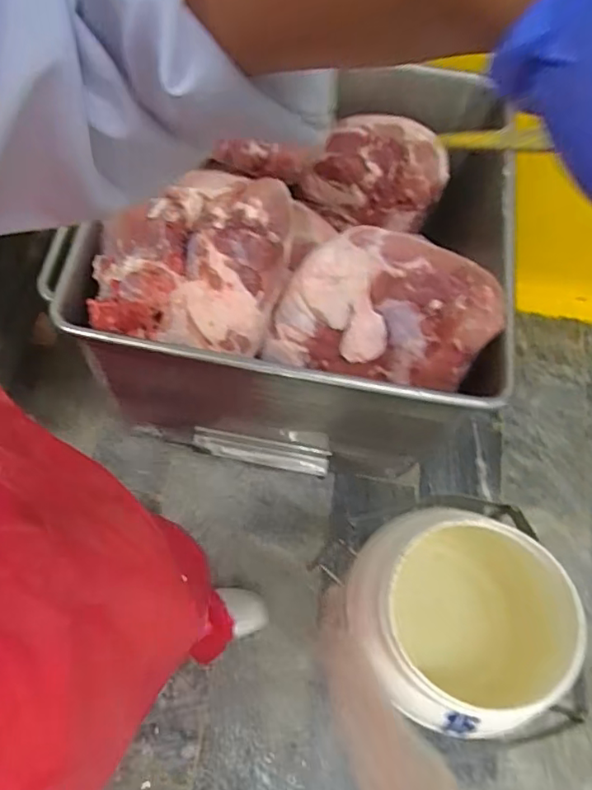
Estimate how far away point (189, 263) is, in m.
0.817
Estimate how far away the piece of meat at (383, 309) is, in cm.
89.4
